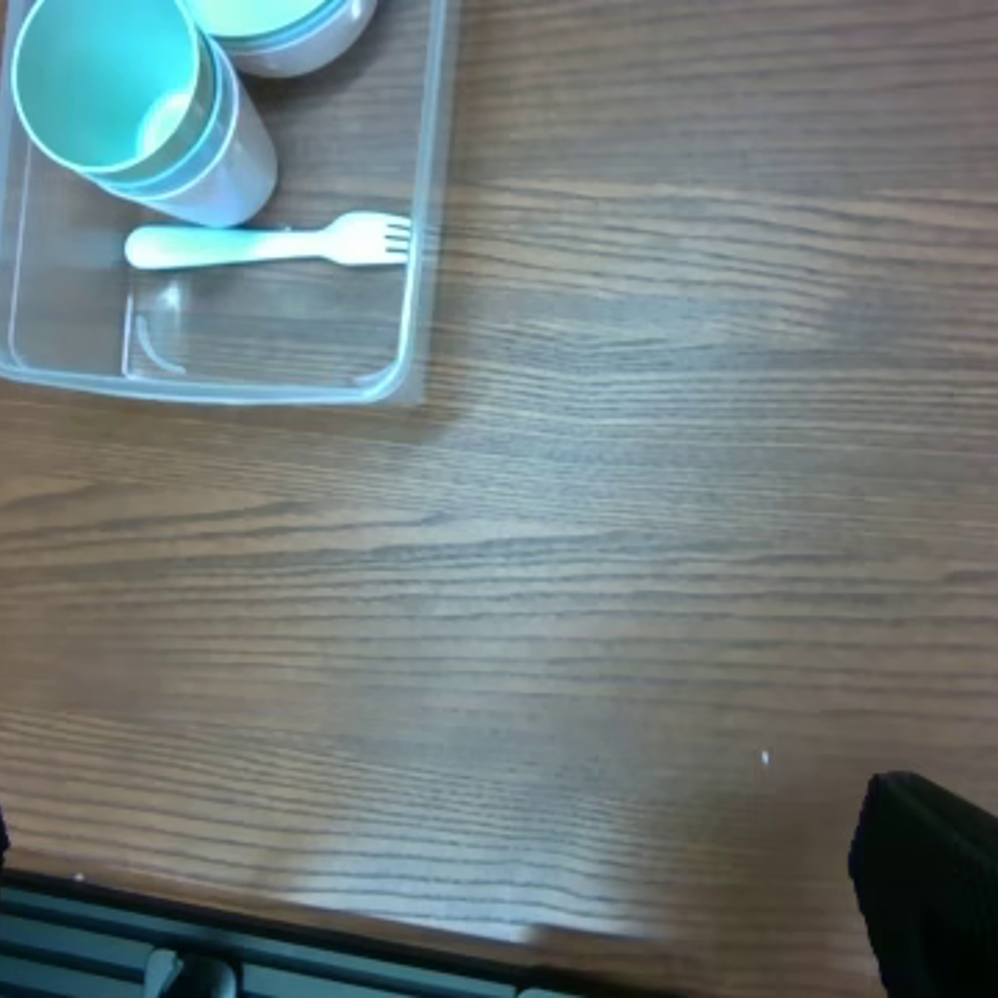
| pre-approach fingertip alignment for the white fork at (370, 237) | Left: 1 inch / up: 0 inches. |
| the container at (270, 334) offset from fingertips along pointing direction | 15 inches. |
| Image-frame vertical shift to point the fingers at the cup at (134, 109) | Up. |
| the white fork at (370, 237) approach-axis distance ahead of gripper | 14 inches. |
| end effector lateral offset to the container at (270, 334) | Left: 3 inches. |
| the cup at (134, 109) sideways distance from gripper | Left: 5 inches. |
